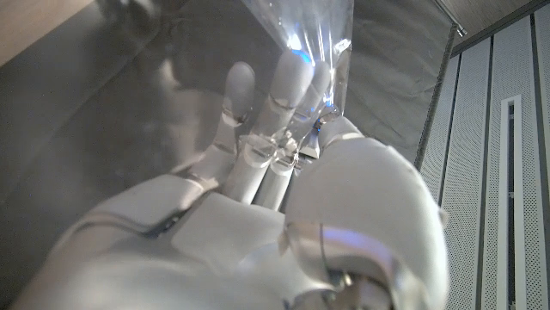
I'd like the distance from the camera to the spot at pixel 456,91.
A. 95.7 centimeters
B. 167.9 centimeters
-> B
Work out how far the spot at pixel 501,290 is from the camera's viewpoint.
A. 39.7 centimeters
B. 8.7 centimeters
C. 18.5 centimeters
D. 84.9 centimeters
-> D
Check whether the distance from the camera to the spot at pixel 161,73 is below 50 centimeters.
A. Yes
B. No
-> A
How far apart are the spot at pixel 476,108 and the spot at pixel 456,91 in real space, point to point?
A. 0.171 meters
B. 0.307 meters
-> B
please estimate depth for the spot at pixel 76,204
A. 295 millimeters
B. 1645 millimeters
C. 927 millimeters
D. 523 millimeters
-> A
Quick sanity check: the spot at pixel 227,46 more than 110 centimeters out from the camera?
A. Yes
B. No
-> B
